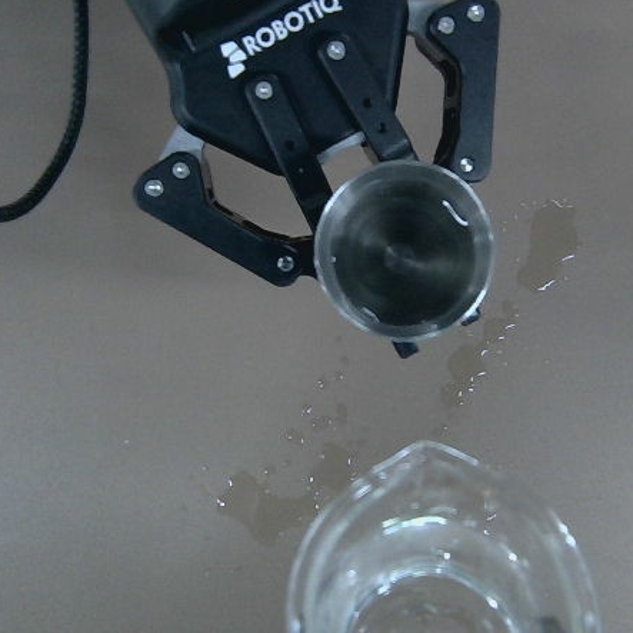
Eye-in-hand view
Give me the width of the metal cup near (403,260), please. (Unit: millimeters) 47 millimeters
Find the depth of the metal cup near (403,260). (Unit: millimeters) 180 millimeters
